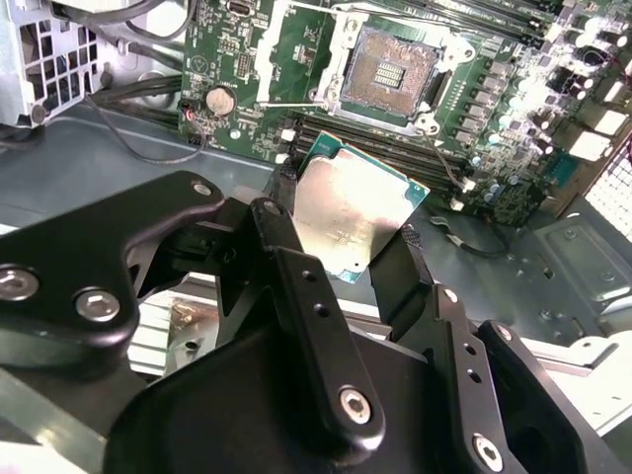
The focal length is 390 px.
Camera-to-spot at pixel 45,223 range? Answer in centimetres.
Looks like 7.3 centimeters.
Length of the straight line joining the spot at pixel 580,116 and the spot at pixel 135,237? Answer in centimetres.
I get 31.9 centimeters.
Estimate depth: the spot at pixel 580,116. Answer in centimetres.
The spot at pixel 580,116 sits about 28.2 centimeters away.
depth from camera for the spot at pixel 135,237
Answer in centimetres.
It's roughly 8.1 centimeters from the lens.
